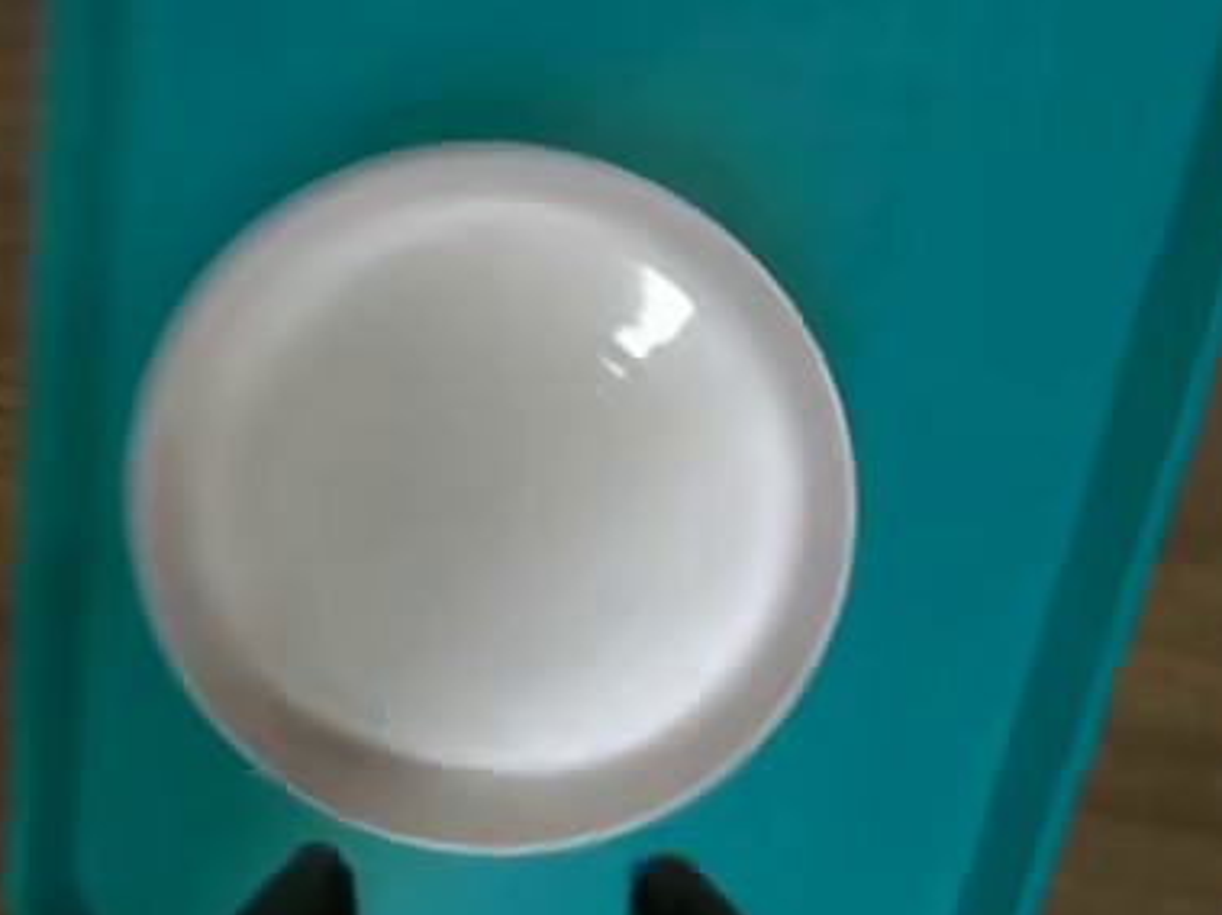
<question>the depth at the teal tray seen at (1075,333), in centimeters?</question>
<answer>That's 28.2 centimeters.</answer>
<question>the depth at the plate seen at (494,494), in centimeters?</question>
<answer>That's 28.8 centimeters.</answer>
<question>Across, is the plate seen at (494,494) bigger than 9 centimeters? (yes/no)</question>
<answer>yes</answer>
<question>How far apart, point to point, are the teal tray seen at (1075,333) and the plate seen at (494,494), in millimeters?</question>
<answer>About 163 millimeters.</answer>
